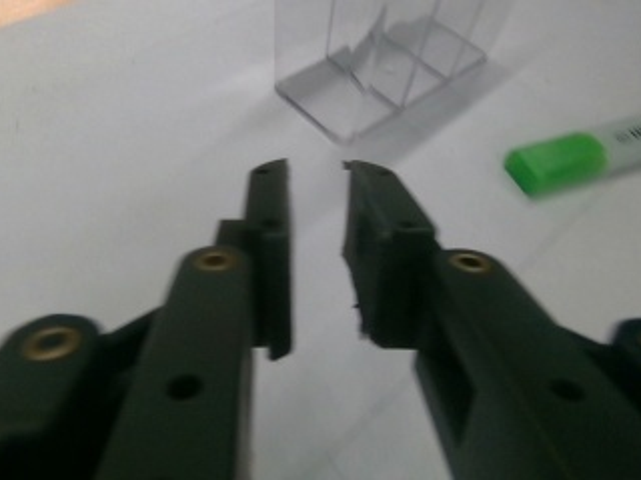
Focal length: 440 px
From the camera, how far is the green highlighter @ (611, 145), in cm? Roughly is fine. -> 22 cm
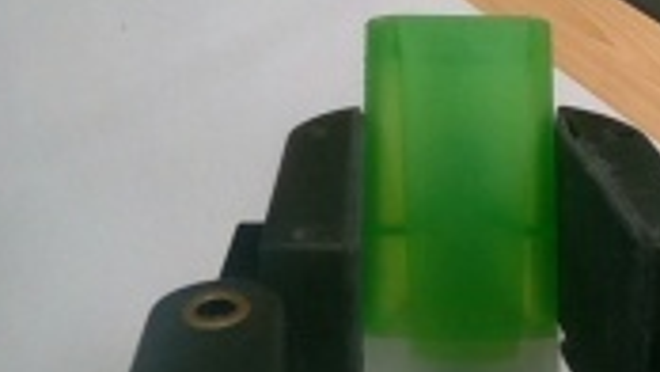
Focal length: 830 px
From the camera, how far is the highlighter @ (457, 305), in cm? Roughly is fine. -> 8 cm
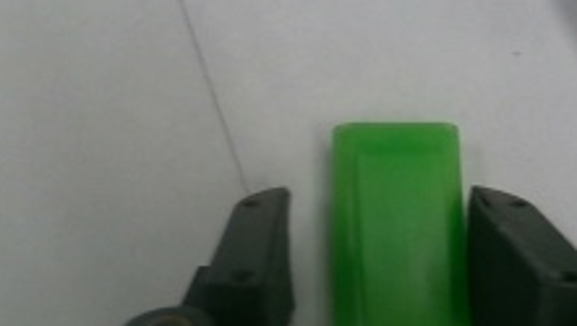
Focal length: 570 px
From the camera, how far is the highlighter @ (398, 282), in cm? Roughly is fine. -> 9 cm
